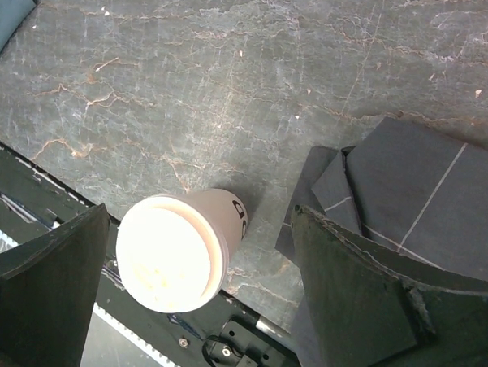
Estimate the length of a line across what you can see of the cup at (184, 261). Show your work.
Physical size: about 8.4 cm
Edge pixels: (178, 195), (190, 310)
Apparent size = sqrt((190 - 178)^2 + (310 - 195)^2) = 116 px
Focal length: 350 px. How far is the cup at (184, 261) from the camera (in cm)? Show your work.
Depth = focal length * physical size / apparent size = 350 * 8.4 / 116 = 25.3 cm
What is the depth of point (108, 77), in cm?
39.4
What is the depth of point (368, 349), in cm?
8.1
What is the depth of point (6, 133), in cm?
47.2
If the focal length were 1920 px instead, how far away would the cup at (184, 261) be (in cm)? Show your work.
Depth = focal length * physical size / apparent size = 1920 * 8.4 / 116 = 139.0 cm
